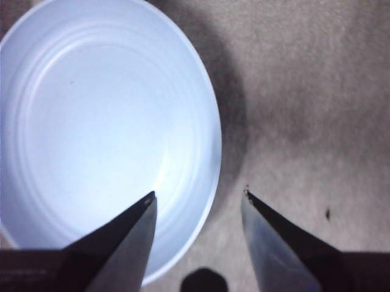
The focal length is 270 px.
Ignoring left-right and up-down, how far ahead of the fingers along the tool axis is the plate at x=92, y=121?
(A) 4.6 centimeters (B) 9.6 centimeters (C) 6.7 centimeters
(B)
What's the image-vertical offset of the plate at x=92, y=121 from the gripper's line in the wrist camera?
up by 1.4 centimeters
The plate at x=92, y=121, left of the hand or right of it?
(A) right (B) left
(B)
